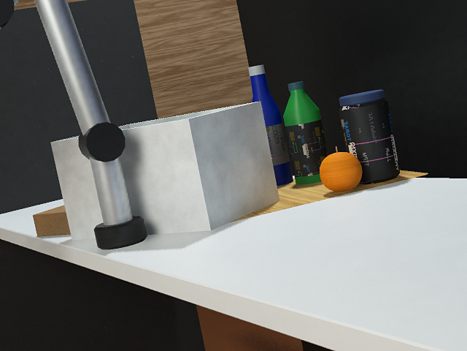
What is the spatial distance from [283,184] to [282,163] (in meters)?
0.040

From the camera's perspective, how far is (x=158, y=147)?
4.211 feet

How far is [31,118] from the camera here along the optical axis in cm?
212.4

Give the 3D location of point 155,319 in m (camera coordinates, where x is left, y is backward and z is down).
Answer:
(0.214, -2.287, 0.392)

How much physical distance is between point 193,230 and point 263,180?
0.172 metres

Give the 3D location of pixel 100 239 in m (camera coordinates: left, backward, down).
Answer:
(0.202, -1.271, 0.097)

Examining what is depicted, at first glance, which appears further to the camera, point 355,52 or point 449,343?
point 355,52

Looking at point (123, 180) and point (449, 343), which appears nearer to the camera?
point (449, 343)

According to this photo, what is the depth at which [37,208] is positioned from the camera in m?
2.064

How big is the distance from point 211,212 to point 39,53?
3.441 feet

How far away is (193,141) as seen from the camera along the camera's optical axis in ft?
4.085

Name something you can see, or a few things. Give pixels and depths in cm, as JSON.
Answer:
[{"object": "jar", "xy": [370, 135], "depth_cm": 138.4}]

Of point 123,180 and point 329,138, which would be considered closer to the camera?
point 123,180

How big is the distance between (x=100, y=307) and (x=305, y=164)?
904mm

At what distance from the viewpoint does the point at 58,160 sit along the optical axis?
1413 mm

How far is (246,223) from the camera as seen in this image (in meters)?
1.262

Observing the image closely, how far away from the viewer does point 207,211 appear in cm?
125.6

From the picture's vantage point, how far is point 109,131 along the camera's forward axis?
4.111ft
